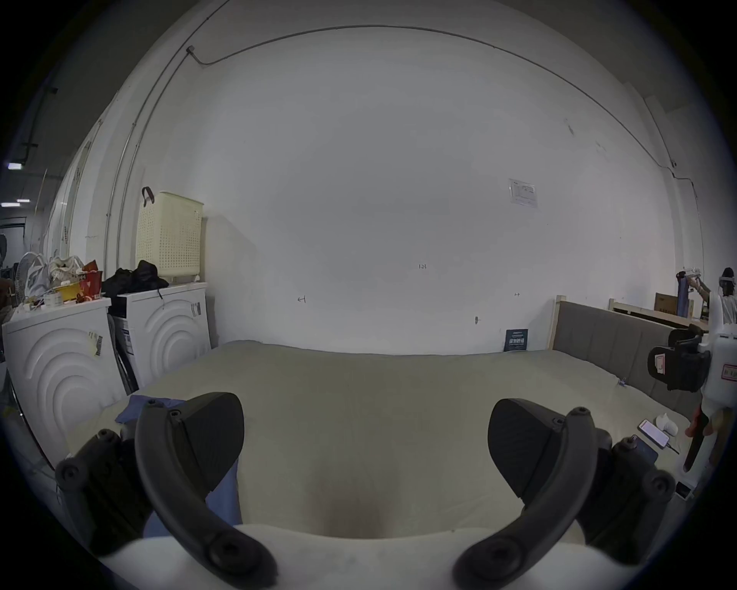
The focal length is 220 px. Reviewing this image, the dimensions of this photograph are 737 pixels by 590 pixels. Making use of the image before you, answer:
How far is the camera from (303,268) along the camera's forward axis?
44.50 inches

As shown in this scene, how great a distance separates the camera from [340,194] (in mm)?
1076

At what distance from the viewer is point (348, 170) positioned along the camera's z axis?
1.06 m

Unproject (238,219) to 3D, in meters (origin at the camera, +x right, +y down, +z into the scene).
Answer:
(-0.782, -0.461, 1.105)

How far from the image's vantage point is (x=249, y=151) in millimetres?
1044

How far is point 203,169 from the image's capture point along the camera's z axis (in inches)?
41.69

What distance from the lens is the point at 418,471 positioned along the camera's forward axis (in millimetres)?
376

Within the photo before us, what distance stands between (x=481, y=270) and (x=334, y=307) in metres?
0.84

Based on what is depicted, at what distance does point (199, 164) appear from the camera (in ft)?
3.46

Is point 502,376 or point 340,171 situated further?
point 340,171

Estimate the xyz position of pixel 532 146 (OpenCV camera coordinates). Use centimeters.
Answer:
(113.0, -103.9, 98.6)

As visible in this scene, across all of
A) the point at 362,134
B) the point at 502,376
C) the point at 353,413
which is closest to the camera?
the point at 353,413

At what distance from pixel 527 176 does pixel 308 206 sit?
138.5cm

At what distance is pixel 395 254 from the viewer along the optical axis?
1107mm

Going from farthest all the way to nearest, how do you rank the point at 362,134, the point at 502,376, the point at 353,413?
the point at 362,134
the point at 502,376
the point at 353,413

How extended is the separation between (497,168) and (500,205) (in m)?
0.25

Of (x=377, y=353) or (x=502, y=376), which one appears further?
(x=377, y=353)

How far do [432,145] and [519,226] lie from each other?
704mm

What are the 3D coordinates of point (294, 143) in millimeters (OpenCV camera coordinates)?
(-443, -904, 1037)

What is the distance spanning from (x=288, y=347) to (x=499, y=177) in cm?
159.1

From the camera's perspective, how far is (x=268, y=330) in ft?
3.87

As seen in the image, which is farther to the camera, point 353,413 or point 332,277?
point 332,277

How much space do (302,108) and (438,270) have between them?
1.32 meters
